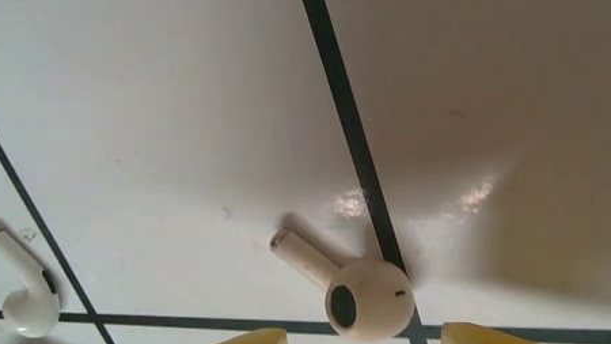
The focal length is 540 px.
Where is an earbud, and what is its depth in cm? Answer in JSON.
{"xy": [30, 310], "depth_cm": 15.0}
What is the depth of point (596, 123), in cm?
8.2
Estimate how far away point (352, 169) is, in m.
0.101
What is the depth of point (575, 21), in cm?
7.6
